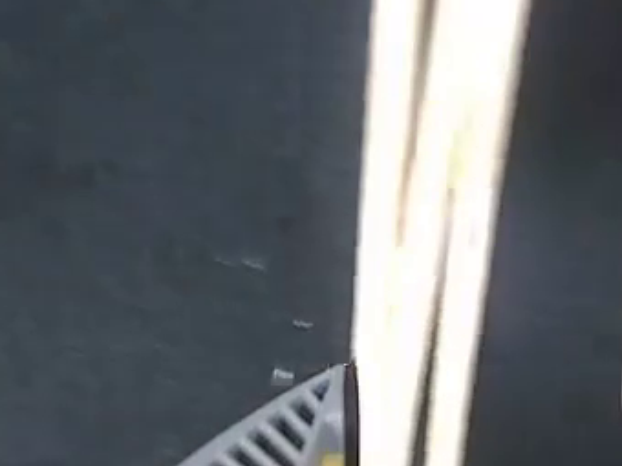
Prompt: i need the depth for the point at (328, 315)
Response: Somewhere near 16.7cm.

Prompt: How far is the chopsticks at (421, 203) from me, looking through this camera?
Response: Estimated at 15.5cm.

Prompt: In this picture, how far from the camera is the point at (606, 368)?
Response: Roughly 16.6cm from the viewpoint.

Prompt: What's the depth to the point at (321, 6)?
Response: The point at (321, 6) sits about 14.2cm away.

